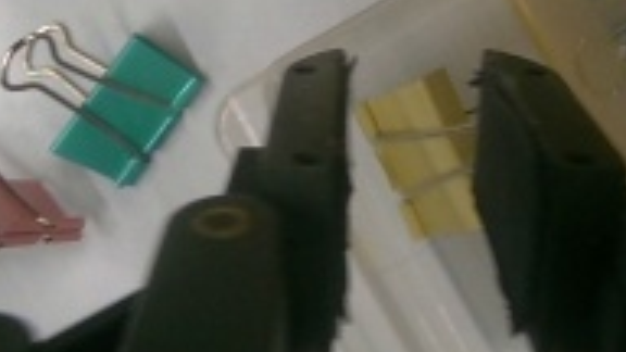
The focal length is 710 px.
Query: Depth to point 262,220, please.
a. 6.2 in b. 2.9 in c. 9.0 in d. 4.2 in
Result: b
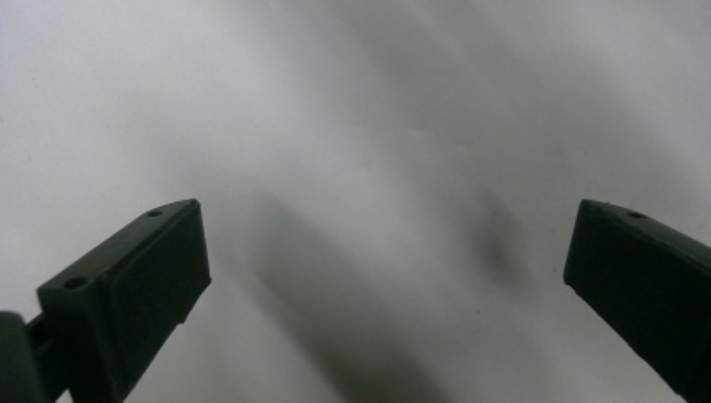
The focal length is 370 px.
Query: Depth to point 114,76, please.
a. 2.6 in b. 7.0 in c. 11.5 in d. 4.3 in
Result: d
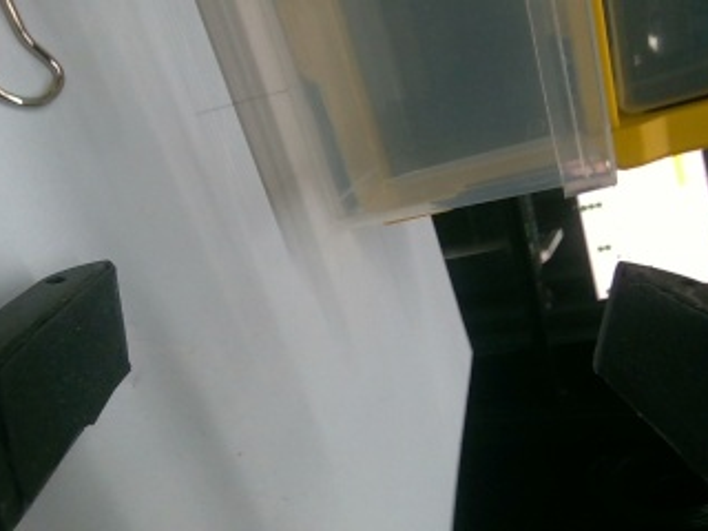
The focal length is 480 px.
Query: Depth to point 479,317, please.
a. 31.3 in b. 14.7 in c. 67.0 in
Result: c
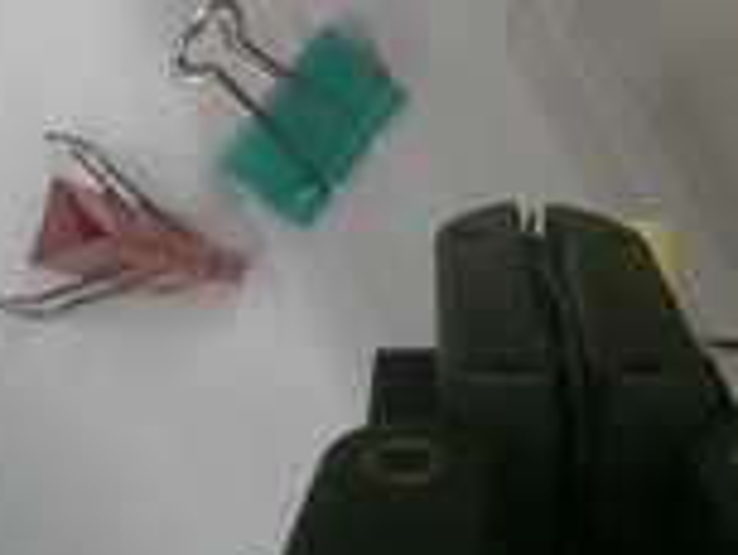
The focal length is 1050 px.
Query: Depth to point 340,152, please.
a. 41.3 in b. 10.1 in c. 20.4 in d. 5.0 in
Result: b
